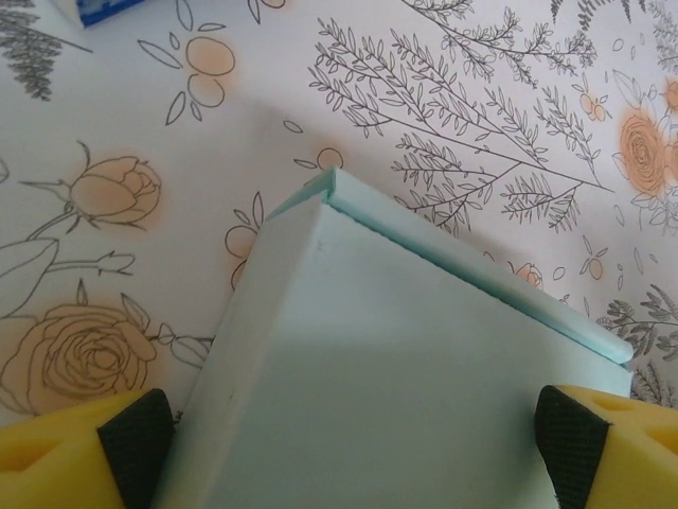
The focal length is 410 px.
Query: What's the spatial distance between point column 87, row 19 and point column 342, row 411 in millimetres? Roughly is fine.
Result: 102 millimetres
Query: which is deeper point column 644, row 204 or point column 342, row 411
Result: Point column 644, row 204
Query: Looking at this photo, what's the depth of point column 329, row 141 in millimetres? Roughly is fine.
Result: 126 millimetres
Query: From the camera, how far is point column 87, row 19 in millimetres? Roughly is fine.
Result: 93 millimetres
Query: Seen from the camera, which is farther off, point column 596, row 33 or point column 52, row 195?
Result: Point column 596, row 33
